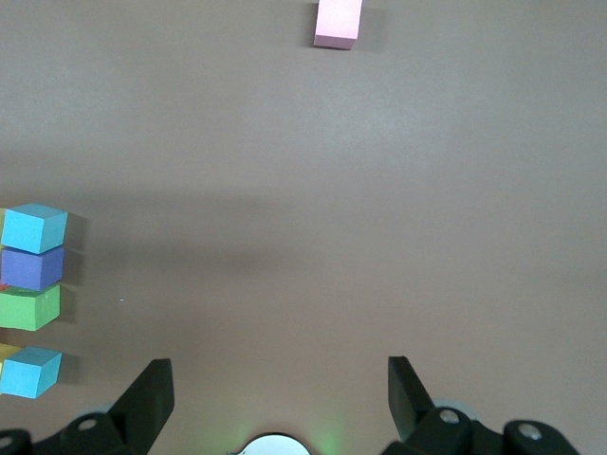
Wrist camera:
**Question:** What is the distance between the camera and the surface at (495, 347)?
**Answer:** Around 0.679 meters

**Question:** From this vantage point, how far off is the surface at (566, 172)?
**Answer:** Around 0.610 meters

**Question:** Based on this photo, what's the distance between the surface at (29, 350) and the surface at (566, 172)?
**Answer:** Around 0.990 meters

